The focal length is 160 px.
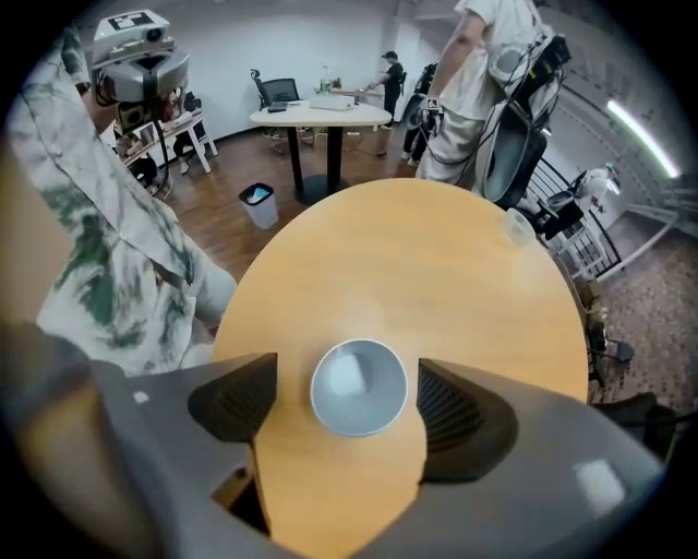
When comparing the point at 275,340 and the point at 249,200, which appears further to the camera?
the point at 249,200

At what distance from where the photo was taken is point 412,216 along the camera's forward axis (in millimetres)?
335

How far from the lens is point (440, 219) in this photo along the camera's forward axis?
341 millimetres

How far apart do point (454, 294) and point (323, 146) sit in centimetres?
274.7

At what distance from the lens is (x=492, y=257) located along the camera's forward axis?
30.8cm

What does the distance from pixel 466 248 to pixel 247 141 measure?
388.9 cm

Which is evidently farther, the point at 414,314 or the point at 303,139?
the point at 303,139

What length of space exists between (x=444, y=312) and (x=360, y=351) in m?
0.151

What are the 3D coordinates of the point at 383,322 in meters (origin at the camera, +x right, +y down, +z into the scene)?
(0.048, 0.063, 0.227)

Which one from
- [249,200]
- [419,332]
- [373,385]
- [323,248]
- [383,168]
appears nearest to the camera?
[373,385]

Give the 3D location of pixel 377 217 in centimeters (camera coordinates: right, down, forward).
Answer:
(5.8, -12.4, 32.2)

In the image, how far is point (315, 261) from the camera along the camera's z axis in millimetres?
263

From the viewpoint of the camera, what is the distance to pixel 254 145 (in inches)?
84.15

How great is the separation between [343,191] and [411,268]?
23.3 centimetres

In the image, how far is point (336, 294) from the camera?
0.791ft

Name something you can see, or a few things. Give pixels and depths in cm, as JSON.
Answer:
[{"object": "cup", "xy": [358, 387], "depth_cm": 18.4}]

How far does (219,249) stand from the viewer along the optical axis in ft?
3.788

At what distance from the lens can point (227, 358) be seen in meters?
0.181
